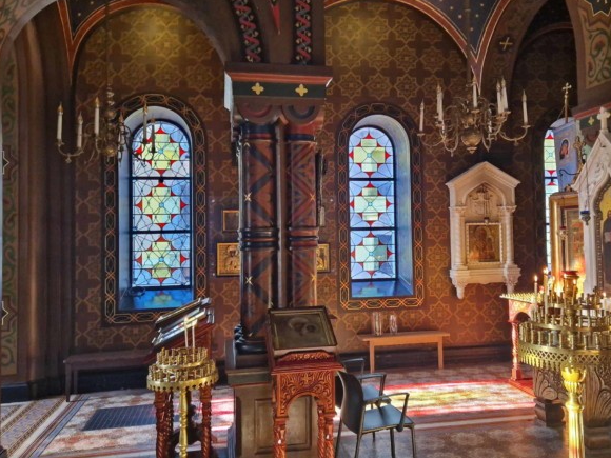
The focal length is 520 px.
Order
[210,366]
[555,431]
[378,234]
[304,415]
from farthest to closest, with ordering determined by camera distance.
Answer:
[378,234], [555,431], [304,415], [210,366]

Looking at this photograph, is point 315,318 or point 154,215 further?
point 154,215

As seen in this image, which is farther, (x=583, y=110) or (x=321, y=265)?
(x=321, y=265)

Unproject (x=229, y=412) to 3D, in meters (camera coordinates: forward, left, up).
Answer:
(6.86, 0.99, -2.39)

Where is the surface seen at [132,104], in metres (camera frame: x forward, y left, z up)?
(8.51, 2.78, 2.00)

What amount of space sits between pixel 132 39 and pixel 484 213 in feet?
21.6

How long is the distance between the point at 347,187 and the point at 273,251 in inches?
178

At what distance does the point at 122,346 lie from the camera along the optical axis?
8.29 meters

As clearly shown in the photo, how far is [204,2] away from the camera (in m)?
4.93

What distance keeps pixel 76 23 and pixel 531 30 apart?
7.54 meters

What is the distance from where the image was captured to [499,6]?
26.7ft

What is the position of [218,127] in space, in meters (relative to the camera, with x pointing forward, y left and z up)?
(8.72, 1.43, 1.68)

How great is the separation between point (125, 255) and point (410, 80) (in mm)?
5723

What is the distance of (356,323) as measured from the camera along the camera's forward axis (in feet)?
29.0

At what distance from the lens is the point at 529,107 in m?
9.37

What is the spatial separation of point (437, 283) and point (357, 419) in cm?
512

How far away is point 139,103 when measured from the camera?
28.1ft

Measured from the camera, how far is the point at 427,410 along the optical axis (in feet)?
21.7

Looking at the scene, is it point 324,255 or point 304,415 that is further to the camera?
point 324,255

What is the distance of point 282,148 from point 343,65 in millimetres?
4846

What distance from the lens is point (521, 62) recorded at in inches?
368

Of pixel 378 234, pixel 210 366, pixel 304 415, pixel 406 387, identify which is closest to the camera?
pixel 210 366

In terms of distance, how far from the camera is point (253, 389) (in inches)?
172
